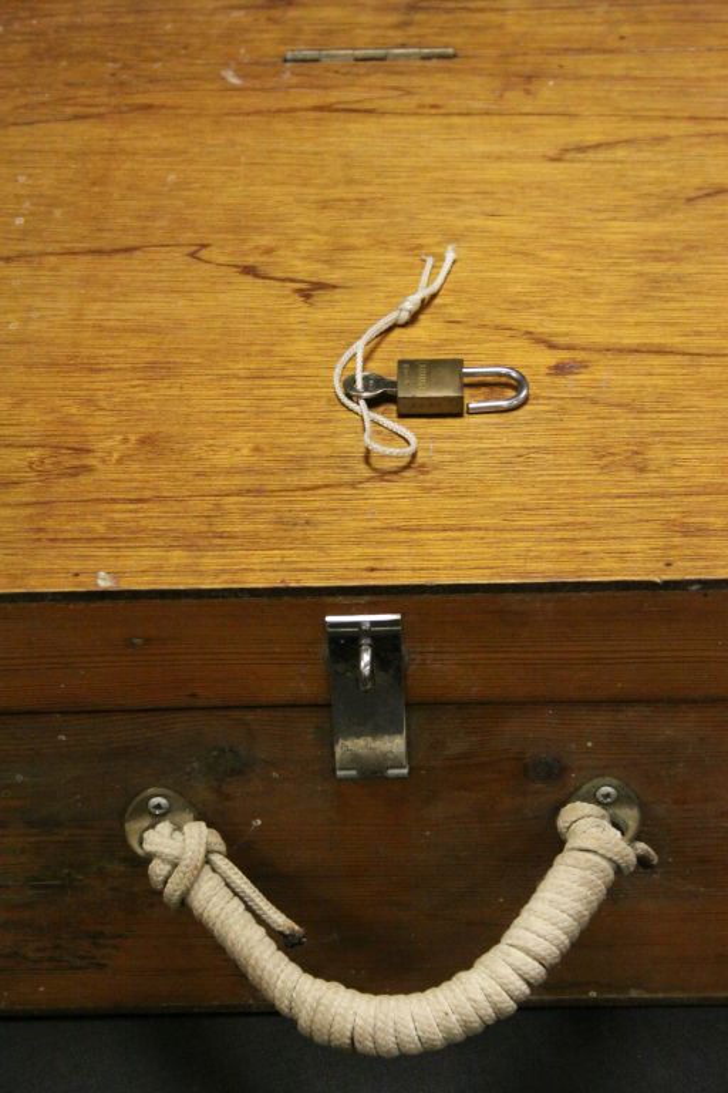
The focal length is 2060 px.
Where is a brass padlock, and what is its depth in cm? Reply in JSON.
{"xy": [437, 387], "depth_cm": 98.2}
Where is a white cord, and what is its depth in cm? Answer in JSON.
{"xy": [363, 346], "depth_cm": 100.7}
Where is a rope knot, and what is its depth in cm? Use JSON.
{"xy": [600, 836], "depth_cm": 95.9}
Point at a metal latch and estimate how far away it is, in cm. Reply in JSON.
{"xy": [367, 695], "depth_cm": 95.1}
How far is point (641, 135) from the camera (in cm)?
114.9
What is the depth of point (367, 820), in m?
1.006
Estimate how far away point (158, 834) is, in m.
0.983
